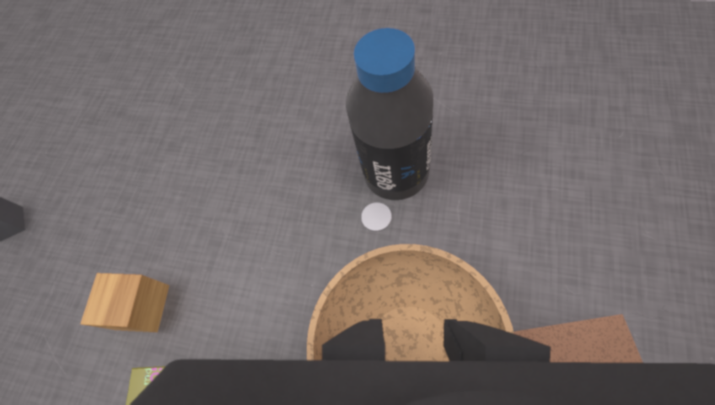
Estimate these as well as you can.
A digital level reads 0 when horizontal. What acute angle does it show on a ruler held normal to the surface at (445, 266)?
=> 17°
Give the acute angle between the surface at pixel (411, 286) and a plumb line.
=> 40°
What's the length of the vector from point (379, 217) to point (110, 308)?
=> 0.188 m
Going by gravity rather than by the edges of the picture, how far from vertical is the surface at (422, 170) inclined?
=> 0°
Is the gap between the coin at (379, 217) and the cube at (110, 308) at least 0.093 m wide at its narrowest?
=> Yep
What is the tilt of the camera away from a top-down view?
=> 25°
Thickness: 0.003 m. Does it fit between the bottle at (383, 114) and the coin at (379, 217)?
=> Yep
